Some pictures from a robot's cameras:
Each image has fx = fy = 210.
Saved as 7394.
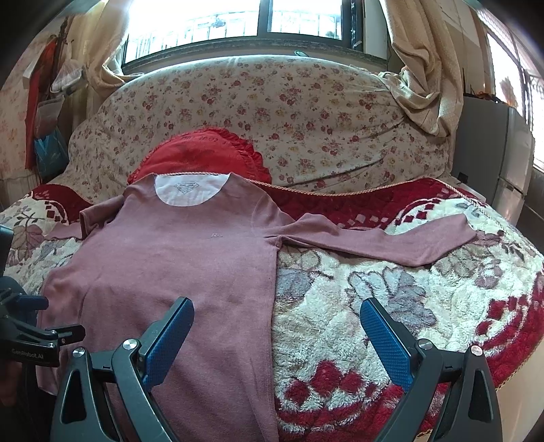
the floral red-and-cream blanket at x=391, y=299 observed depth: 23.5 cm.
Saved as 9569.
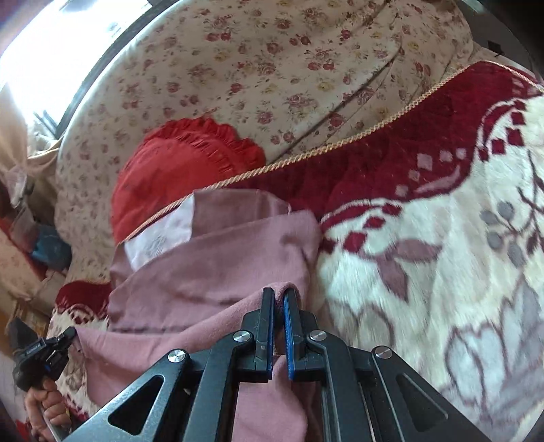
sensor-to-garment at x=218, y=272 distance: 24.6 cm.
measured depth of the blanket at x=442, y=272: 13.7 cm.
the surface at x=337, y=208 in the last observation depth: 24.7 cm.
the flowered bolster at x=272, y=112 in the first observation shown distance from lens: 56.1 cm.
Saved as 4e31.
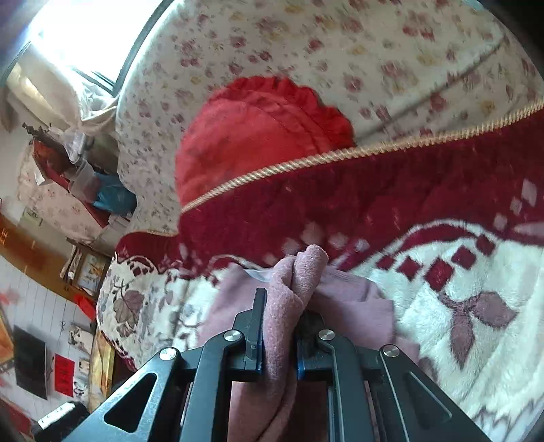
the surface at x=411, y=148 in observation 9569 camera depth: 21.7 cm.
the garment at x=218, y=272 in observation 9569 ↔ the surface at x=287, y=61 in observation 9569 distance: 39.5 cm.
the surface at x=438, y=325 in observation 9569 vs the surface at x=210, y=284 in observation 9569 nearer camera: The surface at x=438, y=325 in observation 9569.
